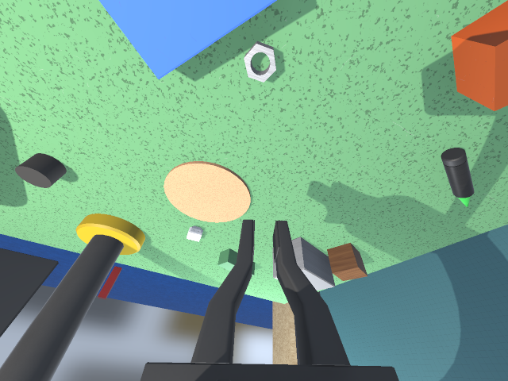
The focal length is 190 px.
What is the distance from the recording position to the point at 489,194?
0.208 meters

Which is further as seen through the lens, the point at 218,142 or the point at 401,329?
the point at 401,329

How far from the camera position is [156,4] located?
0.319 ft

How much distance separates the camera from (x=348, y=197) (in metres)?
0.224

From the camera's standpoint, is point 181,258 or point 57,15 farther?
point 181,258

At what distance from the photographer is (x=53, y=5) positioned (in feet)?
0.394

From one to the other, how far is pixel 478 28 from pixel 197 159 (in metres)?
0.212

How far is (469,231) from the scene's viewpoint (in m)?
0.256

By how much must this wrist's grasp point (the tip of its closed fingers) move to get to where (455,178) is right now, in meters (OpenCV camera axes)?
(0.179, -0.037, 0.048)

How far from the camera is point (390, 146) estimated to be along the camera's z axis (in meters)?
0.174

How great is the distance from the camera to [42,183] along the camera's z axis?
20.6 centimetres

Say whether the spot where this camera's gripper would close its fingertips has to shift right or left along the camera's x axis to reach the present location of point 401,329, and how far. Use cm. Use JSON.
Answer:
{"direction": "right", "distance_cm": 31.0}

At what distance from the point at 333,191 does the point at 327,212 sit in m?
0.039

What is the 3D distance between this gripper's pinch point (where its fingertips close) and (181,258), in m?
0.301

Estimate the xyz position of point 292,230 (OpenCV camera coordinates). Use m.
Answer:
(0.055, 0.058, 0.279)

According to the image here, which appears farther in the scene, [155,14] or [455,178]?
[455,178]

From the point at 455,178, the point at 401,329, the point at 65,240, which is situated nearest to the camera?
the point at 455,178

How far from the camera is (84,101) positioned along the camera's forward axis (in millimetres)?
162

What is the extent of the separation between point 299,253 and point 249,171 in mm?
145

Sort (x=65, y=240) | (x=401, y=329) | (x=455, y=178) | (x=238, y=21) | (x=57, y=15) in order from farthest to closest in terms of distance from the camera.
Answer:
1. (x=401, y=329)
2. (x=65, y=240)
3. (x=455, y=178)
4. (x=57, y=15)
5. (x=238, y=21)

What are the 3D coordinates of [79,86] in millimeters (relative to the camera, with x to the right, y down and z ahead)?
(-139, -82, 154)

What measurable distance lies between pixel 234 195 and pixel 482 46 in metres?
0.207

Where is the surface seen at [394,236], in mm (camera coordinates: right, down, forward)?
(198, 64, 274)

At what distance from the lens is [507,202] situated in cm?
21.5

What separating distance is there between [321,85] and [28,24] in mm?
201

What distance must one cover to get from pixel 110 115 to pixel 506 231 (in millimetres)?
612

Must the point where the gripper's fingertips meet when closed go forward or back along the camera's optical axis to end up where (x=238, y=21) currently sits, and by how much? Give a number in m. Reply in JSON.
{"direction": "back", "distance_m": 0.030}
